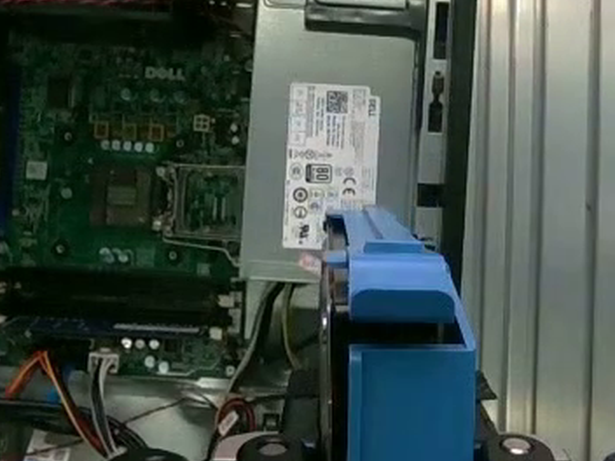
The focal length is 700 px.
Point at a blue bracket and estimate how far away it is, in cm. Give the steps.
Position in the image: (413, 390)
Edges: (348, 365), (474, 354)
Size in pixels = sqrt((474 - 348)^2 + (365 - 354)^2) = 126 px
Actual size ≈ 2.0 cm
Distance = focal length * actual size / size in pixels = 700 * 2.0 / 126 = 11.1 cm
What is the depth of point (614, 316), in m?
0.49
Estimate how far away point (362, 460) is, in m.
0.11
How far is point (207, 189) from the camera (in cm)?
46.3
